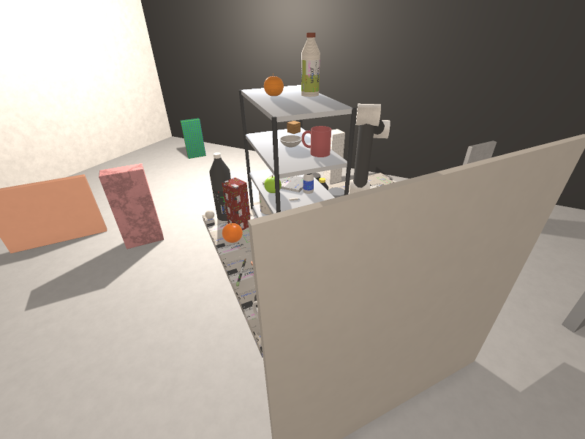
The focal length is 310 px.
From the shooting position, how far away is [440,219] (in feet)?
2.653

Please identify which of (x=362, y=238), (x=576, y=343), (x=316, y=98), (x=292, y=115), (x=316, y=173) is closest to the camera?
(x=362, y=238)

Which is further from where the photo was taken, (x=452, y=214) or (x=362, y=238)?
(x=452, y=214)

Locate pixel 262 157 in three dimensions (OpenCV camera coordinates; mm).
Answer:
(-106, -221, 1103)

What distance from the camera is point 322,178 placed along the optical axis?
1.470 metres

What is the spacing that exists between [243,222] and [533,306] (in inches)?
71.64

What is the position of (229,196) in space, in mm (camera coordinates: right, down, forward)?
(-263, -96, 1283)

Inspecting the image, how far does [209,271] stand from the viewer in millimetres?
2162

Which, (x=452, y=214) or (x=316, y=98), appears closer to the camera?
(x=452, y=214)

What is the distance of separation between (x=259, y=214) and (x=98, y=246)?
170.1cm

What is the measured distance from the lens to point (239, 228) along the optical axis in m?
1.267

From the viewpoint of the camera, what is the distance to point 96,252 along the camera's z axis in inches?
92.88

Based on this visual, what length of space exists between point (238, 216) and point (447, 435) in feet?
4.181

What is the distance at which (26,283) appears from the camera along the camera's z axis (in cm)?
209.0

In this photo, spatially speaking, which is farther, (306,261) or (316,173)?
(316,173)

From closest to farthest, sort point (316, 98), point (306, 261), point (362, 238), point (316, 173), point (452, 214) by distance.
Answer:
point (306, 261)
point (362, 238)
point (452, 214)
point (316, 98)
point (316, 173)

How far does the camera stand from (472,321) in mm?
1278

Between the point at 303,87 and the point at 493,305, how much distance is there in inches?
46.28

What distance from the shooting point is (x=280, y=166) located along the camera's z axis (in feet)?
3.370

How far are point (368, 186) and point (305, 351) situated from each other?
0.799m

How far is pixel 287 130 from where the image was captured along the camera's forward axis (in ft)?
4.376

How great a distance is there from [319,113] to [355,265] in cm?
46.5

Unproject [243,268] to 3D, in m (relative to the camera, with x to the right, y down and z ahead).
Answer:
(-0.183, 0.183, 1.143)
